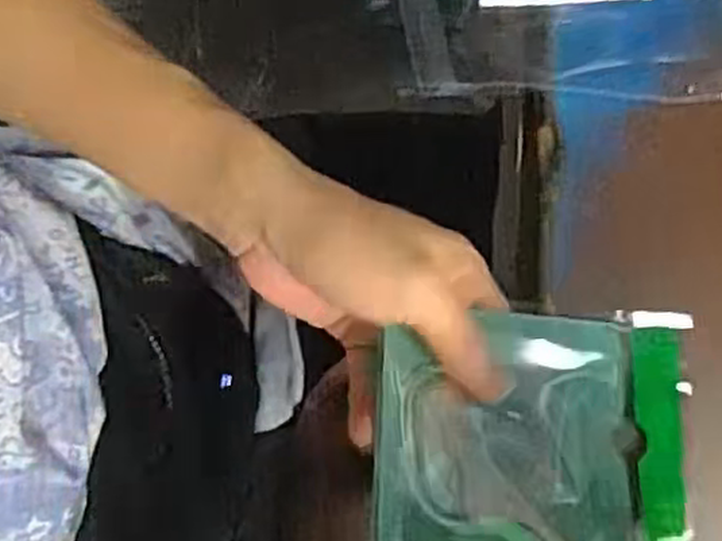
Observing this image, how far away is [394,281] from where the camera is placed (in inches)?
13.06

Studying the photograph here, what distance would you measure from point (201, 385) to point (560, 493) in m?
0.25

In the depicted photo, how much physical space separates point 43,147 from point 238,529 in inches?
10.46

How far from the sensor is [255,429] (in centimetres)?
54.4

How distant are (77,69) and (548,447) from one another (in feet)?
0.82

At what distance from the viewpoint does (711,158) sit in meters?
0.39

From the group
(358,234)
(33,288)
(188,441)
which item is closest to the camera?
(358,234)

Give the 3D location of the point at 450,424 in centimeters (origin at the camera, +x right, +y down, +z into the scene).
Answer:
(3.6, 6.1, 35.1)

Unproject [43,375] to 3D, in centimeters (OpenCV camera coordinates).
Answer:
(-14.4, 4.7, 38.8)

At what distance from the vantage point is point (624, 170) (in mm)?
398

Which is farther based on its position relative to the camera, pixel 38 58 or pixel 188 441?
pixel 188 441

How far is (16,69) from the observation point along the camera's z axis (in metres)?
0.35

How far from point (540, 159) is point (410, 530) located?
17.1 centimetres

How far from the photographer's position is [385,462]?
347 millimetres

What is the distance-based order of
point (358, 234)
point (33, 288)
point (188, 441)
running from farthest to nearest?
point (188, 441), point (33, 288), point (358, 234)

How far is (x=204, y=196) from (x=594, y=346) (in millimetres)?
178

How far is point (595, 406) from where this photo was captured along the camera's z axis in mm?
365

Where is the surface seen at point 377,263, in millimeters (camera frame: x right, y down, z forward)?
(6, -4, 330)

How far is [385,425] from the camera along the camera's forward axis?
35.0cm

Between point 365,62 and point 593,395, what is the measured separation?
2.737 feet

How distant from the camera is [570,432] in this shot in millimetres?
361
